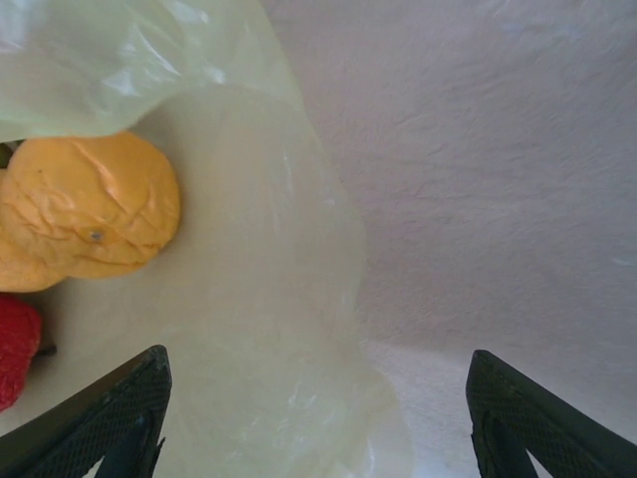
camera range gap the red fruit @ <15, 349> over the orange fruit @ <90, 204>:
0.05 meters.
range the spot at <455, 408> to the red fruit @ <15, 349>:
0.21 meters.
depth to the spot at <449, 83>:
0.14 meters.
nearest to cam (the spot at <170, 91>|the spot at <633, 164>):
The spot at <633, 164>.
the spot at <225, 425> range from camera:
0.17 meters.
direct distance the orange fruit @ <90, 204>–the spot at <467, 305>:
0.14 meters.
depth at the spot at <338, 414>:
0.15 meters.
the spot at <467, 305> distance to camera:
0.13 meters.
